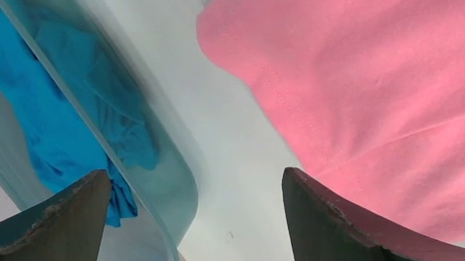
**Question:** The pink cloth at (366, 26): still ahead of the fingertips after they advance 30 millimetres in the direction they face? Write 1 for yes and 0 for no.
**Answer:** 1

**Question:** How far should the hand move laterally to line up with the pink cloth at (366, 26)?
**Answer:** Right 3.3 inches

